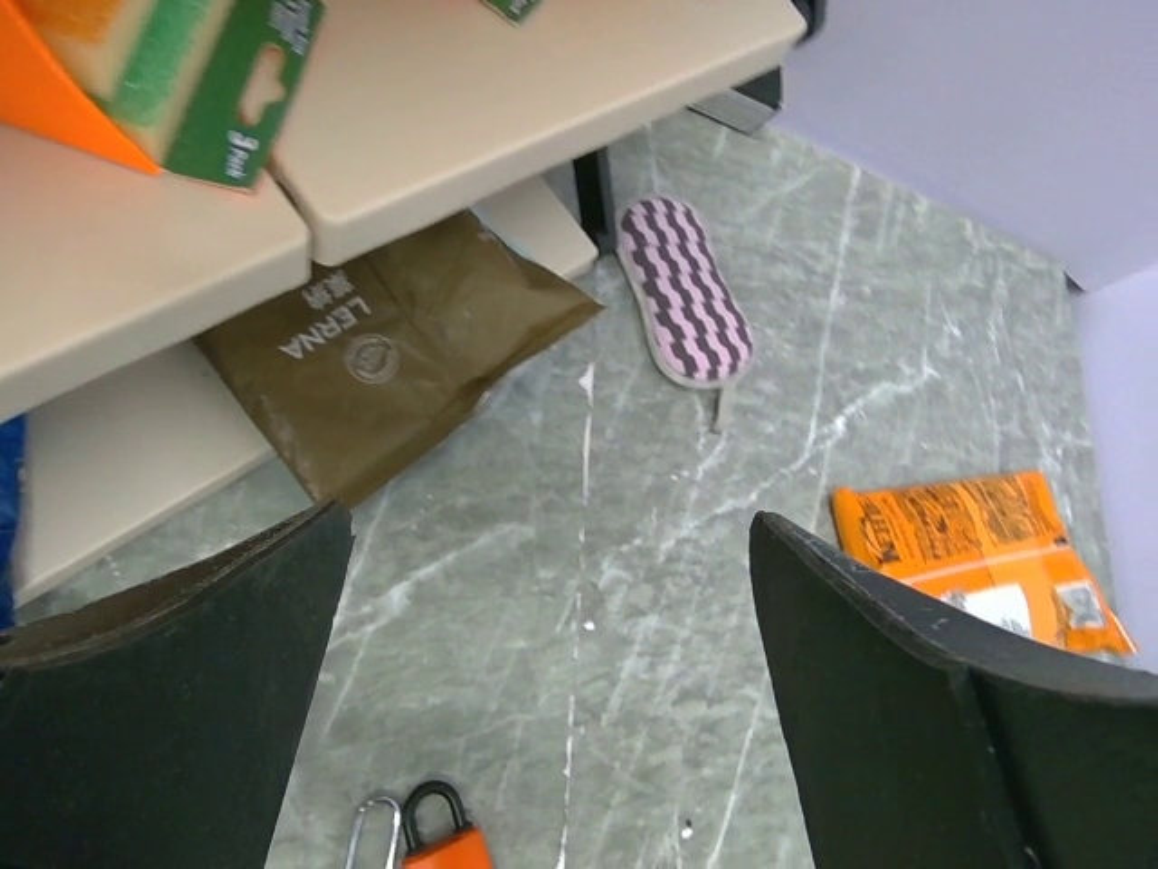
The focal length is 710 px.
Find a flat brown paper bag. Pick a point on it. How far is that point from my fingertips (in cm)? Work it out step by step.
Where the fingertips would meet: at (548, 523), depth: about 14.9 cm
Flat brown paper bag: at (389, 344), depth: about 37.0 cm
Forward = object depth - fingertip depth = 37.0 - 14.9 = 22.1 cm
Right of the fingertips: about -9.2 cm
Down from the fingertips: about -6.7 cm
Total distance = sqrt(forward^2 + right^2 + down^2) = sqrt(22.1^2 + (-9.2)^2 + (-6.7)^2) = 24.9 cm
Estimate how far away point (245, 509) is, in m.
0.374
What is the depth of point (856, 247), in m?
0.653
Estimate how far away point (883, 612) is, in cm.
9.0
